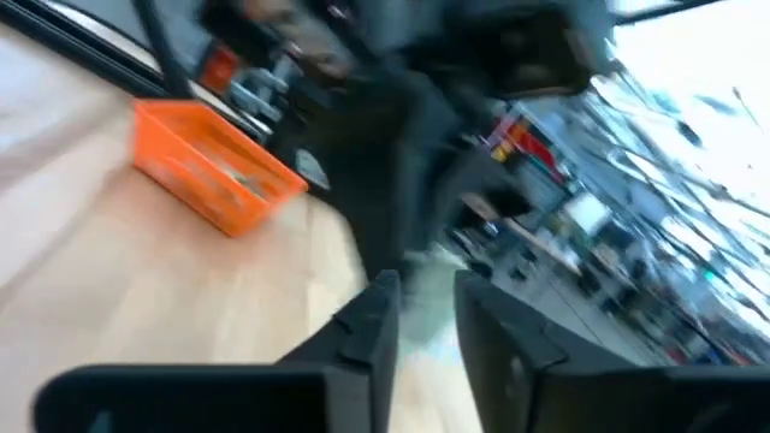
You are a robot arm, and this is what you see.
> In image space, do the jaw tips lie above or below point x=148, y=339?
Above.
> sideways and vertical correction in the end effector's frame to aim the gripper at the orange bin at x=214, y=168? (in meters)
Left by 0.163 m; down by 0.024 m.
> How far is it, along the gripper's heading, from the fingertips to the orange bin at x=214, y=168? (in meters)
About 0.240 m.
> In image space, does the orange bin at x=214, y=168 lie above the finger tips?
Yes.
